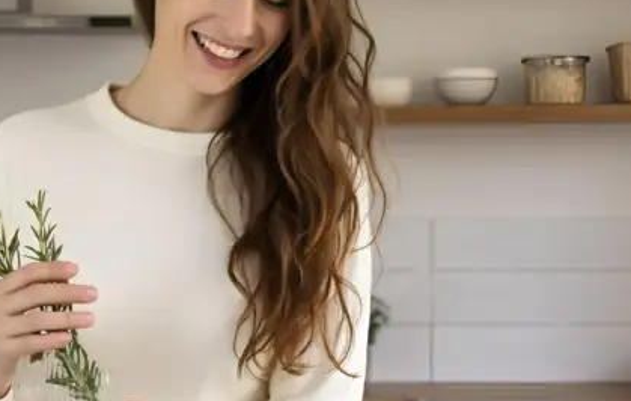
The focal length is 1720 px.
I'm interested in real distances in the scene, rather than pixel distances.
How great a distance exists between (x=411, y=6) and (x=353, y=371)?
6.68 feet

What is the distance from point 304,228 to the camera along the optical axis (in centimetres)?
197

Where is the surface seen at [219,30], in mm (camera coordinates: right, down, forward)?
(-108, -189, 1923)

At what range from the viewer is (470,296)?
12.8 feet

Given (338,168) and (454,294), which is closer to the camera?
(338,168)

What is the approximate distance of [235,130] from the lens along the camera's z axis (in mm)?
2059

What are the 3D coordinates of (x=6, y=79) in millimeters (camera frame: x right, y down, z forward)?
(-701, -275, 3894)

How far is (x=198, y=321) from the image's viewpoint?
1958 millimetres

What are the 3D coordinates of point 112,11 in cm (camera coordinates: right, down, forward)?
(-46, -43, 387)

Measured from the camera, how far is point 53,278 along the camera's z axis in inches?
62.5

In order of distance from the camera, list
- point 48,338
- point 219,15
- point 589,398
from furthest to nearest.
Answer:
point 589,398 > point 219,15 > point 48,338

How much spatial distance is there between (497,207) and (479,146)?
14cm

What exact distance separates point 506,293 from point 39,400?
2441mm

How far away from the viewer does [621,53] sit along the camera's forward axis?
3.67 meters

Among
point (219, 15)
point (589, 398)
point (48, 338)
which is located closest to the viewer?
point (48, 338)

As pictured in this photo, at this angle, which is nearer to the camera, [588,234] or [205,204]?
[205,204]

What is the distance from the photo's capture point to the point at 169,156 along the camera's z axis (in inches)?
80.0

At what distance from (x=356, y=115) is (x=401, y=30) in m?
1.82

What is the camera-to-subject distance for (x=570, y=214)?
390 cm

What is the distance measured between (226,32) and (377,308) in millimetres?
1928

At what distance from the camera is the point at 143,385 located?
194cm

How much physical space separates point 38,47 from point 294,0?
2050 millimetres

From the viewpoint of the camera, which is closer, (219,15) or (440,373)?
(219,15)
